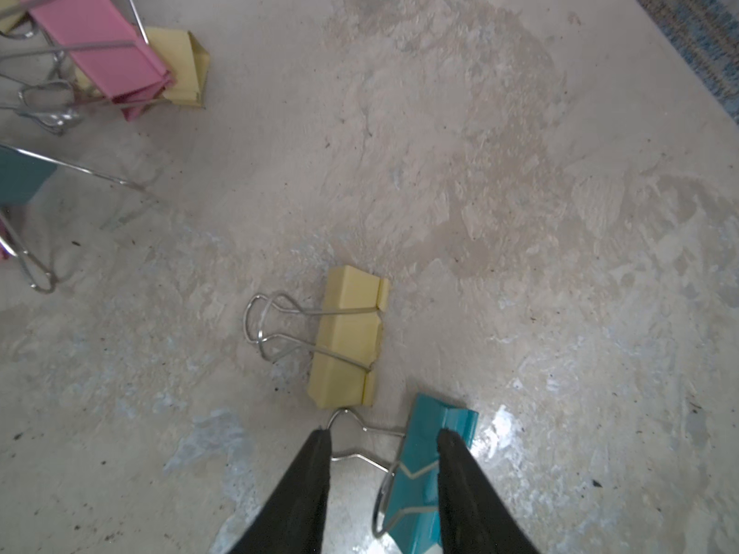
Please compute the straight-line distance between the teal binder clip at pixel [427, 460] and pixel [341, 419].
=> 4 cm
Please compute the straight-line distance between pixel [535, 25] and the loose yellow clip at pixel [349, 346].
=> 19 cm
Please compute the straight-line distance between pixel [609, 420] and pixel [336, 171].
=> 17 cm
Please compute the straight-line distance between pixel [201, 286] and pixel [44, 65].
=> 12 cm
